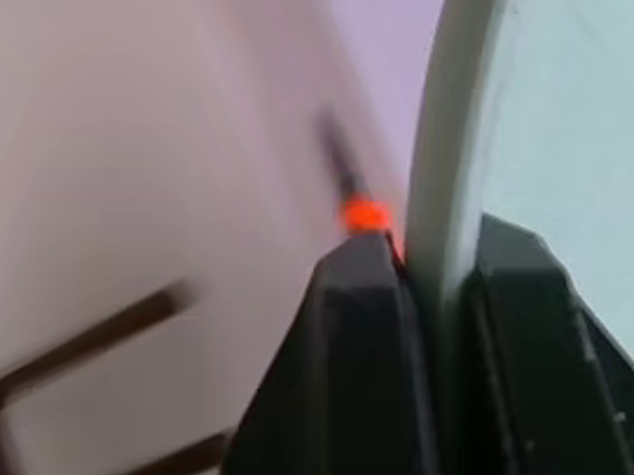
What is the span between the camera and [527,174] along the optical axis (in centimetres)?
11.4

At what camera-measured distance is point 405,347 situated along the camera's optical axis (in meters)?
0.072

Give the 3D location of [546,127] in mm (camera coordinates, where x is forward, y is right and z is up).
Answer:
(115, 29, 14)

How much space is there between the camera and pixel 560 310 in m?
0.075

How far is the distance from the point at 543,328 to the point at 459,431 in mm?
11

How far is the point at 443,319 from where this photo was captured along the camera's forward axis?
7.9 centimetres

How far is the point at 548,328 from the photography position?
0.074 metres

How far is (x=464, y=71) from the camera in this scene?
7.8cm

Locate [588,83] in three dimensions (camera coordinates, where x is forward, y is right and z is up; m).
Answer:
(0.119, 0.035, 0.020)

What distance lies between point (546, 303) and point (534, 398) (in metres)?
0.010

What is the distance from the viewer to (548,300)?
0.076 m

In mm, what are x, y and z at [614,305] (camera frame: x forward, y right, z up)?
(129, 41, -9)

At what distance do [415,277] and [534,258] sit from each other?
0.011 metres

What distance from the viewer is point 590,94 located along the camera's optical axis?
0.392 feet

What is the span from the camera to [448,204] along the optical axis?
7.8 centimetres
